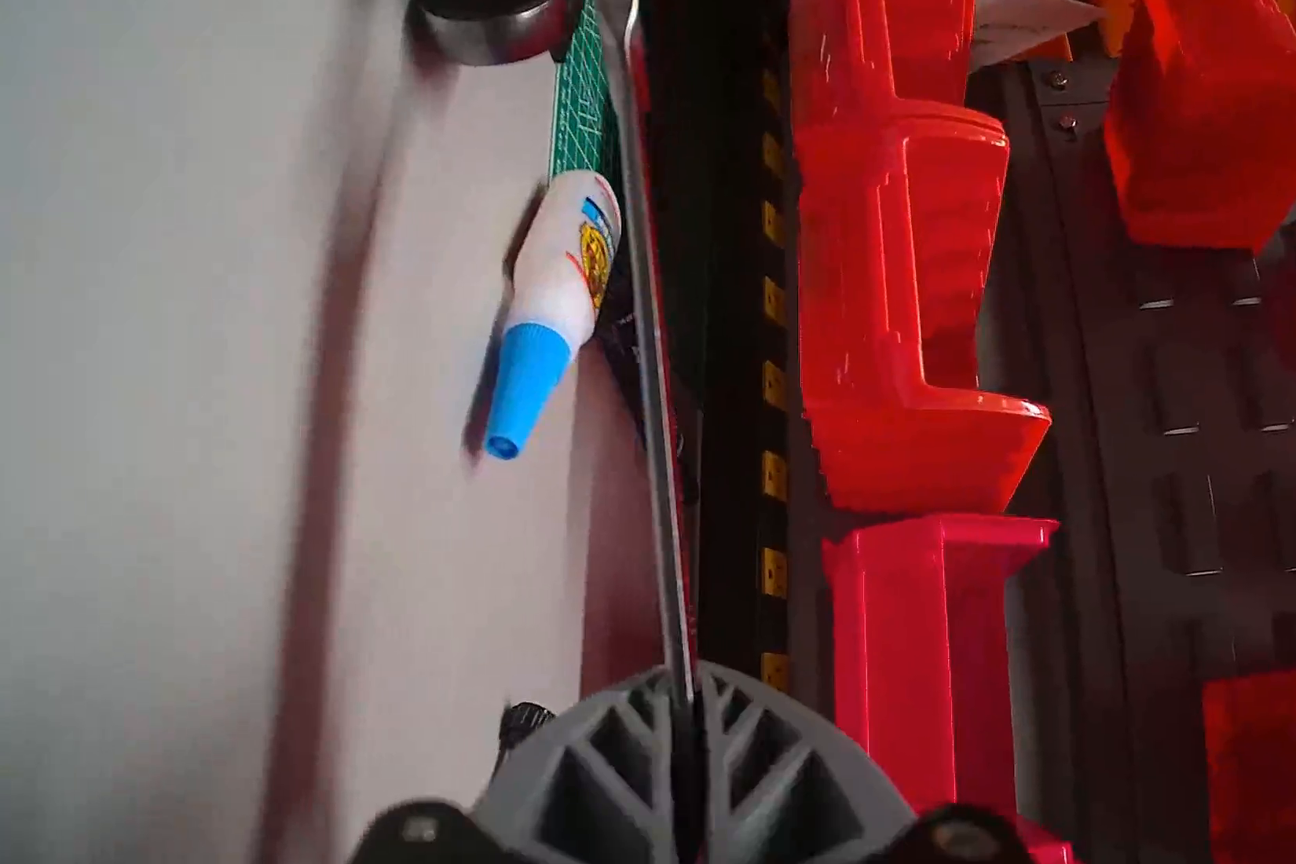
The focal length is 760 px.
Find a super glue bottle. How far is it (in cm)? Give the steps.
Location: (572, 235)
Edge pixels: (511, 303), (591, 329)
Size in pixels = √((591 − 511)² + (329 − 303)²) = 84 px
Real size ≈ 2.3 cm
Depth = focal length × real size ÷ size in pixels = 760 × 2.3 ÷ 84 = 20.8 cm
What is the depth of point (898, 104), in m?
0.25
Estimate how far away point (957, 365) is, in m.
0.37
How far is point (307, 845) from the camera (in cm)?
12.6
